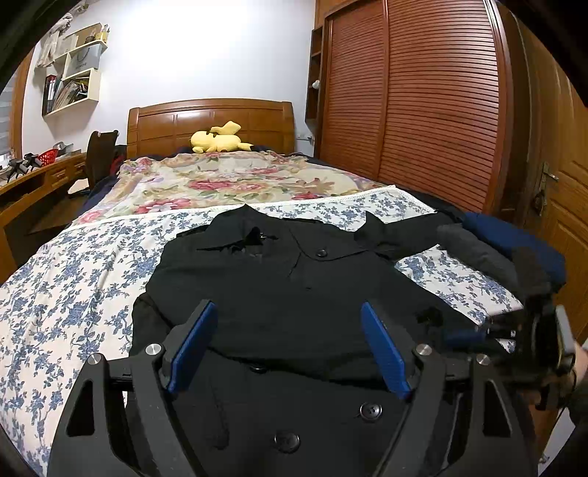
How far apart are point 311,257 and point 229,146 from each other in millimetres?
1361

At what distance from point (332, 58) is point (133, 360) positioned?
1.93 m

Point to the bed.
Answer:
(74, 293)

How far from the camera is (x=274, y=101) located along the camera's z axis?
1705mm

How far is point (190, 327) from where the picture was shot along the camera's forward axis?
0.09 metres

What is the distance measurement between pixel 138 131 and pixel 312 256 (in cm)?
176.0

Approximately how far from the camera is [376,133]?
1.08 metres

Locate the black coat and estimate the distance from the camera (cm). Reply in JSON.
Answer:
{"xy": [294, 293], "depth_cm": 35.2}

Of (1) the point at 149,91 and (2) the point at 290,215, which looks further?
(1) the point at 149,91

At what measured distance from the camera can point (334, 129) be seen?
4.786ft

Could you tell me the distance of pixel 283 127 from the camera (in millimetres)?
1797

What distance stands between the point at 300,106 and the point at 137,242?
1.93m

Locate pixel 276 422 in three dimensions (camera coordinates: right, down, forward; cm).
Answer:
(-1.2, 16.3, 16.7)

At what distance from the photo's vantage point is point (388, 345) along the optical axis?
77 mm

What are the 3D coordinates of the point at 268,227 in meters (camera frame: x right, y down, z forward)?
(-0.046, -0.047, 0.526)

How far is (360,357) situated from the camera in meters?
0.21

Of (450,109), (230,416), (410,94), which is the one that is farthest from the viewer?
(410,94)

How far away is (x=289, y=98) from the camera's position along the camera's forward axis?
68.59 inches

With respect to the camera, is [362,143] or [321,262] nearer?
[321,262]
